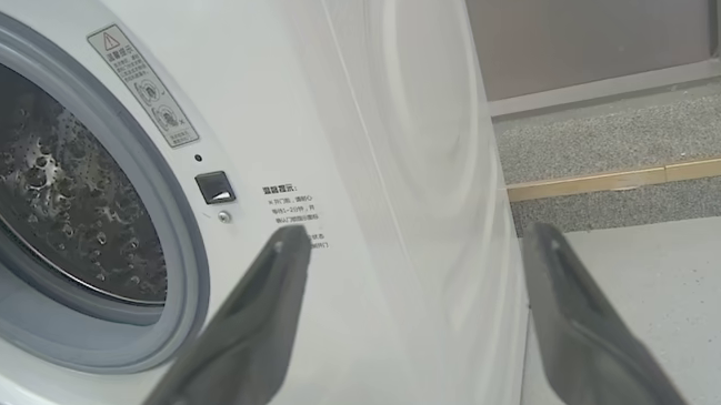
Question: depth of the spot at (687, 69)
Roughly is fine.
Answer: 1.04 m

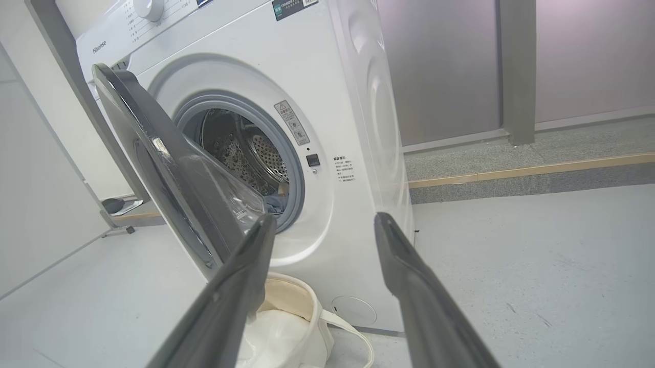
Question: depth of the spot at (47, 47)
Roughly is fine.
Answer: 1.43 m

